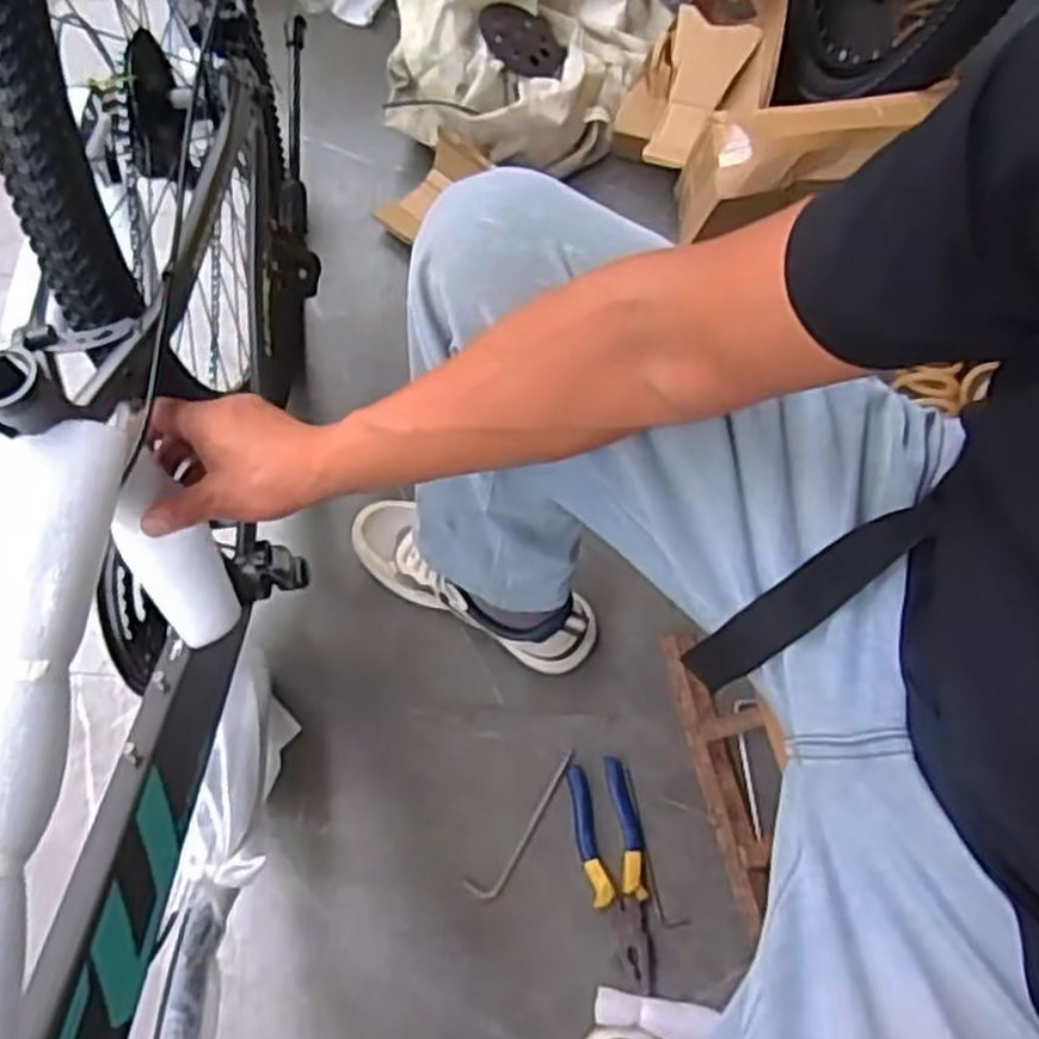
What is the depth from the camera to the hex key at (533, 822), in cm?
85.3
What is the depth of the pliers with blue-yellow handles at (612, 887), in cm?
82.8
